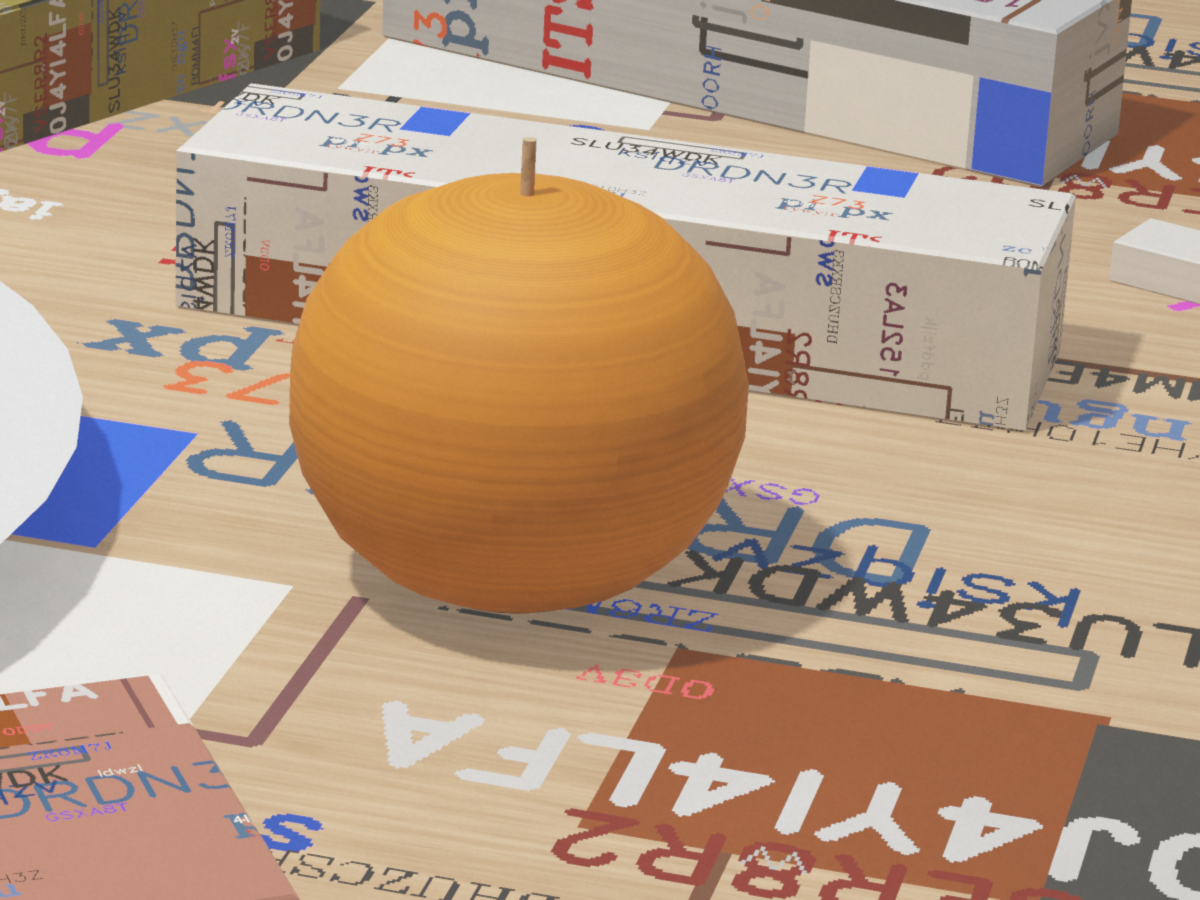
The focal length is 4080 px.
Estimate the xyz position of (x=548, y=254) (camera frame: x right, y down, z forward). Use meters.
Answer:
(-0.009, -0.034, 0.700)

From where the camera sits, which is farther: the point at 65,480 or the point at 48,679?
the point at 65,480

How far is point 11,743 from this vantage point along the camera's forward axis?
0.619m

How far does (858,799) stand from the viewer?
0.678 meters

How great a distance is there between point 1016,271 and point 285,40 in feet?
0.876

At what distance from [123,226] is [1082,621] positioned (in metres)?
0.264

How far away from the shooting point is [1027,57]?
3.103 feet

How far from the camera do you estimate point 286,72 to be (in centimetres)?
100.6

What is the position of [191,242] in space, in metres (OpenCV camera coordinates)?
(-0.086, -0.043, 0.854)

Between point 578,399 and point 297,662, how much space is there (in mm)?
71

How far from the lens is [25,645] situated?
71.5cm

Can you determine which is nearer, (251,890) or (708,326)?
(251,890)

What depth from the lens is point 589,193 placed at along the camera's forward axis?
0.722 meters

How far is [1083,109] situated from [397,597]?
0.294m

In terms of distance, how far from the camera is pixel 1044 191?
0.847 meters

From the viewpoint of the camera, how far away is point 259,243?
850 mm

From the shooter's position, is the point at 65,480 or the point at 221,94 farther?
the point at 221,94
